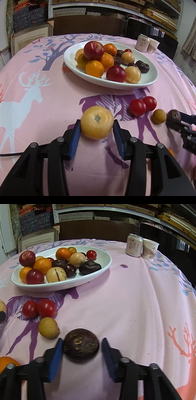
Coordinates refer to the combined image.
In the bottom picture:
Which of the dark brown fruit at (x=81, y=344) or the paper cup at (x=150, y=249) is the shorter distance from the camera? The dark brown fruit
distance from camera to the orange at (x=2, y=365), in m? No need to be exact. 0.08 meters
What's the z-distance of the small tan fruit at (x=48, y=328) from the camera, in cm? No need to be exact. 12 centimeters
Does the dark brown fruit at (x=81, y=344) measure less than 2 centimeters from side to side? Nope
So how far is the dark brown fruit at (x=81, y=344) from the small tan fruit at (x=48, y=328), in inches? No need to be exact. 2 inches
